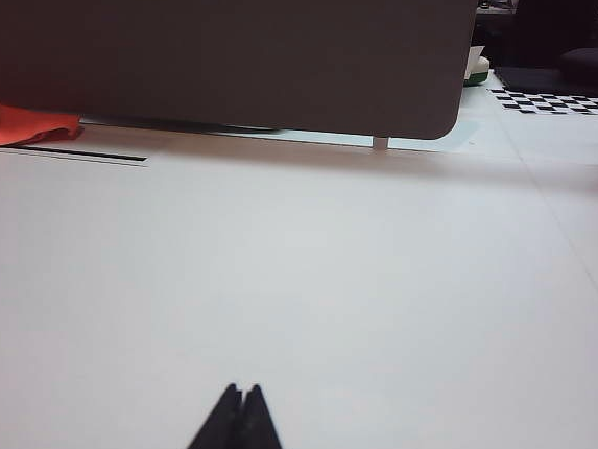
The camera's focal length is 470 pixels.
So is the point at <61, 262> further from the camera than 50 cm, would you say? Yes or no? No.
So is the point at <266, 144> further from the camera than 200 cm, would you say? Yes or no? No.
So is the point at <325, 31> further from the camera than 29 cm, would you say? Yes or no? Yes.
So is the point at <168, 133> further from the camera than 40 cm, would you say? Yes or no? Yes.
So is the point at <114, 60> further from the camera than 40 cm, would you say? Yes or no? Yes.
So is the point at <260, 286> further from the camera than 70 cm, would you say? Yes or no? No.
